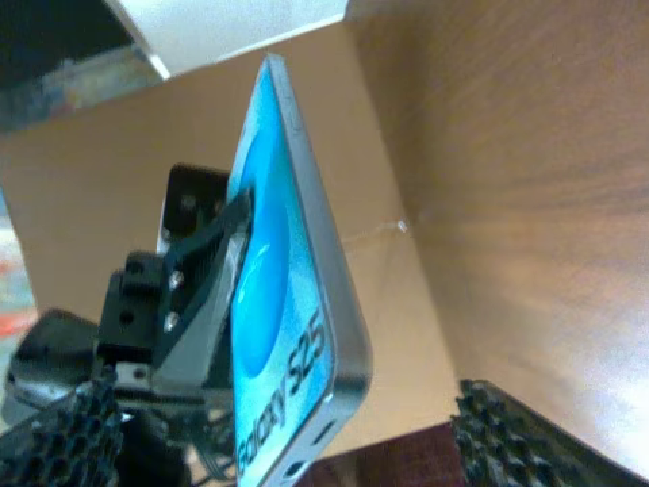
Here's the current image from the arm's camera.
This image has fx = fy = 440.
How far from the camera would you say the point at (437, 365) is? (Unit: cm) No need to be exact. roughly 89 centimeters
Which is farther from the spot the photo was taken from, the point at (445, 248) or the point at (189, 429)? the point at (445, 248)
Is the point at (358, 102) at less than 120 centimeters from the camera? yes
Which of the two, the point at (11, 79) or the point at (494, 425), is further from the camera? the point at (11, 79)
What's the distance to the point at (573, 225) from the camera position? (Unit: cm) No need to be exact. roughly 40 centimeters
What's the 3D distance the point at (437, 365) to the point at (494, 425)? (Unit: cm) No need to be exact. roughly 86 centimeters
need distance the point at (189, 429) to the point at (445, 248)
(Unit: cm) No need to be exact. roughly 57 centimeters
